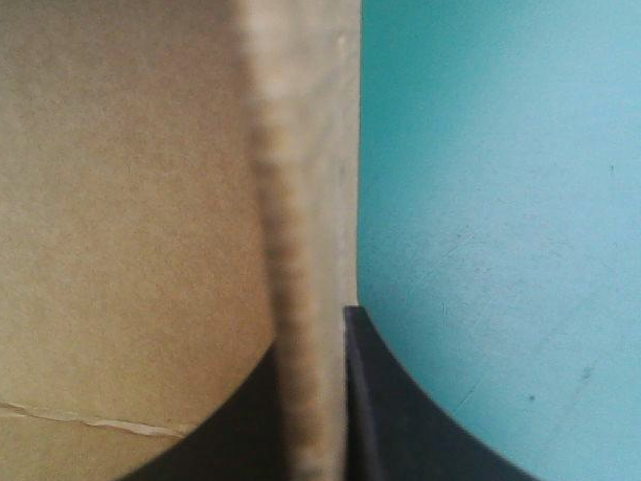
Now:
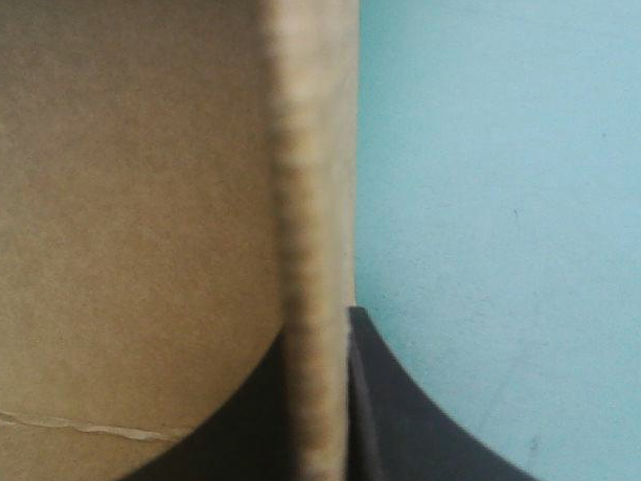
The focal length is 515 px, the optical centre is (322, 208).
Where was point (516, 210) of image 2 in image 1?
[609, 163]
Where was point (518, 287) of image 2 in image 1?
[597, 233]
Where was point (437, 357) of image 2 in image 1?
[506, 283]
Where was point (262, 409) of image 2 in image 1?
on the gripper
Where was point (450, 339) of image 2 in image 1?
[521, 270]
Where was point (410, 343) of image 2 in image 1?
[482, 268]
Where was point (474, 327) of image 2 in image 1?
[546, 263]
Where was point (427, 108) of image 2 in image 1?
[536, 58]
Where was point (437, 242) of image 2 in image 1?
[524, 183]
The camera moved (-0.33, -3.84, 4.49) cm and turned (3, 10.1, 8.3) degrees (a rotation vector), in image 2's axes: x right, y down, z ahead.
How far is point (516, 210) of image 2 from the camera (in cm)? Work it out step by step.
In image 1: (609, 163)
Lens distortion: small
With the camera's turn undone = (609, 163) rotated by (-3, -10.1, -8.3) degrees = (492, 161)
Parallax in y = 161 - 210 = -49 px
Pixels from centre = 161 - 208 = -47 px
Depth = (focal length * move down - pixels from centre * move ahead) / parallax = (515 * (-3.84) - (-47) * 4.49) / (-49) = (-1977.6 - (-211.03)) / (-49) = -1766.57 / (-49) = 36.1 cm
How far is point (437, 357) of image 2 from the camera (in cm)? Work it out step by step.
In image 1: (506, 283)
Lens distortion: small
With the camera's turn undone = (506, 283) rotated by (-3, -10.1, -8.3) degrees = (420, 287)
Parallax in y = 287 - 357 = -70 px
Pixels from centre = 287 - 208 = 79 px
Depth = (focal length * move down - pixels from centre * move ahead) / parallax = (515 * (-3.84) - 79 * 4.49) / (-70) = (-1977.6 - 354.71) / (-70) = -2332.31 / (-70) = 33.3 cm
